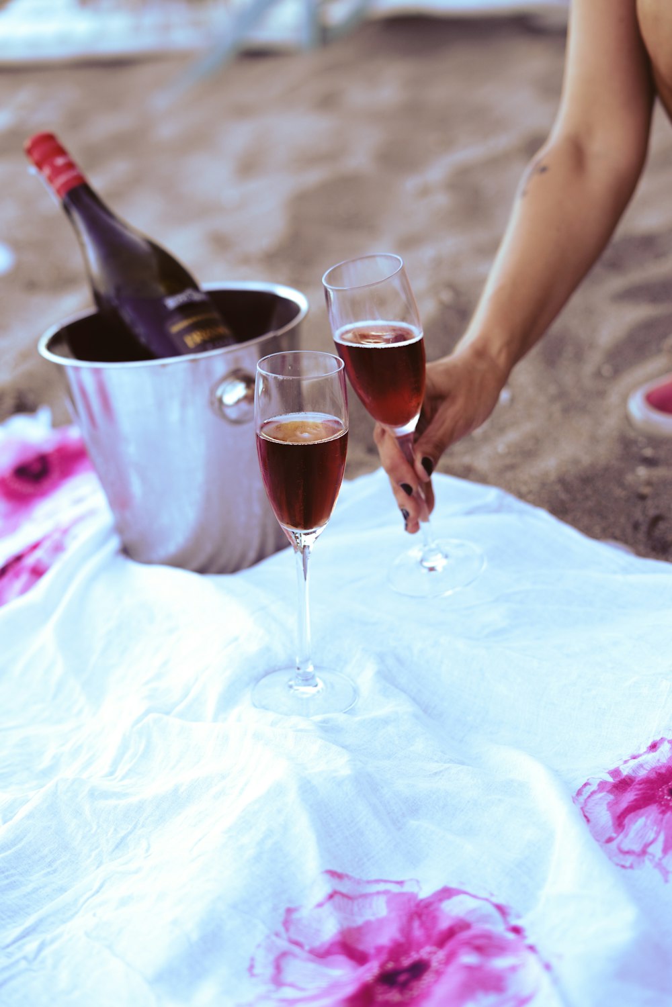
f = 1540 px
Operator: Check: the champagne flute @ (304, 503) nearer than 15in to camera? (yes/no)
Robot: No.
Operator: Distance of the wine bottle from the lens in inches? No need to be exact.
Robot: 48
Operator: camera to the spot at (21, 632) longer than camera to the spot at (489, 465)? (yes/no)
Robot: No.
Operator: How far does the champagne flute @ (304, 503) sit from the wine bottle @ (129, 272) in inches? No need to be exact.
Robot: 17
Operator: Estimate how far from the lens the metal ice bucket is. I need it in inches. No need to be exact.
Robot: 43
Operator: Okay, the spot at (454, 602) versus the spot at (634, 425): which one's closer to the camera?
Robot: spot at (454, 602)
